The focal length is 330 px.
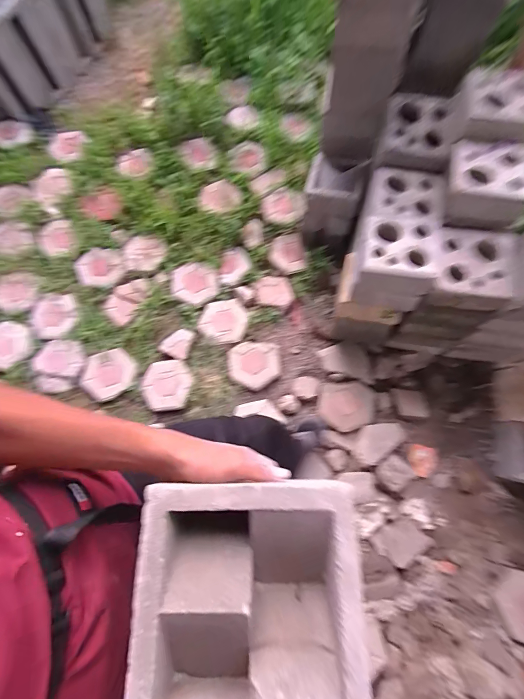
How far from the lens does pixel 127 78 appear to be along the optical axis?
185.2cm

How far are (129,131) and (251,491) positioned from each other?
1.87 meters

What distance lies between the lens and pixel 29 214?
4.847 feet

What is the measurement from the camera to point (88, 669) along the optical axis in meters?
0.32

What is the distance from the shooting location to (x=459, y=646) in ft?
3.54

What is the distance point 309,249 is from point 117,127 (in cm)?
117.1

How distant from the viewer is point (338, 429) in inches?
48.91

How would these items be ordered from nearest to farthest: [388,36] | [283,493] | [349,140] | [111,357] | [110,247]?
[283,493] < [388,36] < [349,140] < [111,357] < [110,247]

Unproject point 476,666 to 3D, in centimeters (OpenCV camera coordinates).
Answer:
(68.1, 100.6, 104.8)

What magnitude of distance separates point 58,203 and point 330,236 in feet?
4.07

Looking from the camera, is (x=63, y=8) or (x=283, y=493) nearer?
(x=283, y=493)

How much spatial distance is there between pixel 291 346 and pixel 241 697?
1.16 metres

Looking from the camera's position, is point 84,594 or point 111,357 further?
point 111,357

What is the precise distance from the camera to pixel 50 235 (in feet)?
4.84

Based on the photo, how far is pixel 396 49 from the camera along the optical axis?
3.530ft

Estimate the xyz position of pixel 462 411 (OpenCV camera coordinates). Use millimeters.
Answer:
(783, 240, 1286)

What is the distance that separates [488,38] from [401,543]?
5.899 feet

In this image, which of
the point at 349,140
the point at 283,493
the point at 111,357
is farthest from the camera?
the point at 111,357

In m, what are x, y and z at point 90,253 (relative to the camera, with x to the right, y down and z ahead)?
(-0.750, -0.420, 1.449)

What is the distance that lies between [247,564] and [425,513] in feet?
3.69

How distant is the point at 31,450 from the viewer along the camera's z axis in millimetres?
332

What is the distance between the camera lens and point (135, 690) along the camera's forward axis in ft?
0.87

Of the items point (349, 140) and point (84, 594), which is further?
point (349, 140)
